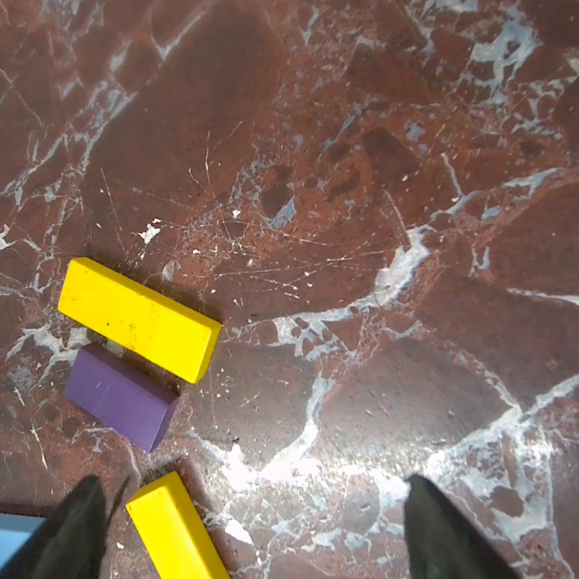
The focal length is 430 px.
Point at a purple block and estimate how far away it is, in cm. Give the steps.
Position in the image: (110, 388)
Edge pixels: (73, 366), (166, 426)
Size in pixels = sqrt((166 - 73)**2 + (426 - 366)**2) = 111 px
Real size ~ 6.3 cm
Depth = focal length * real size / size in pixels = 430 * 6.3 / 111 = 24.4 cm
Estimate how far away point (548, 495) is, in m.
0.193
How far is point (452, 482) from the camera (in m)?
0.204
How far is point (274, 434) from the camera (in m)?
0.228
